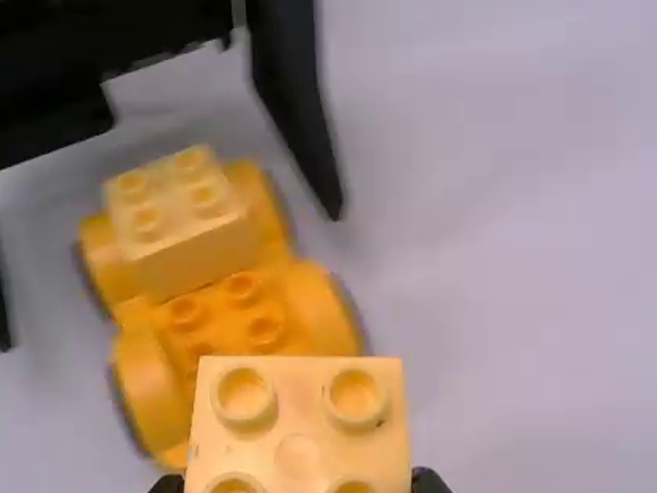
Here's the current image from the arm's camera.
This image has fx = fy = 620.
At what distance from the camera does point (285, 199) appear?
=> 22 centimetres
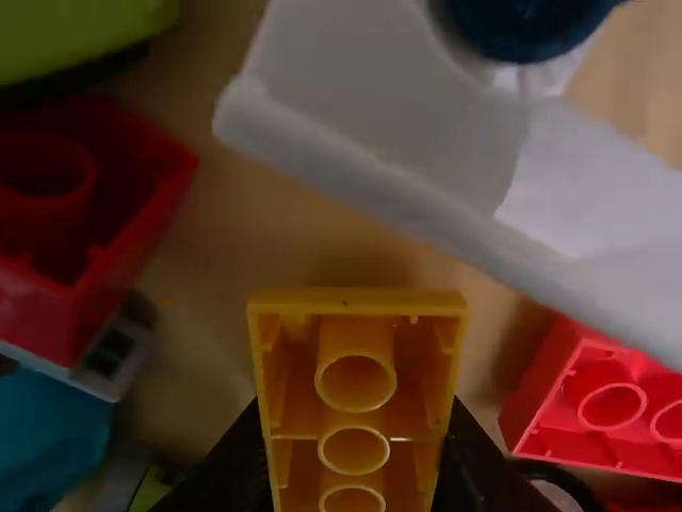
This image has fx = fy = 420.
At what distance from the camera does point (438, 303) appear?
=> 6 centimetres
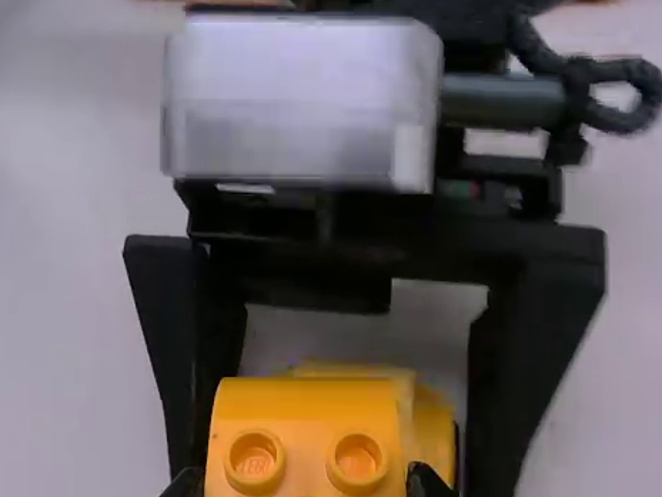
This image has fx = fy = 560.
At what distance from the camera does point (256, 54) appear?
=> 8 centimetres
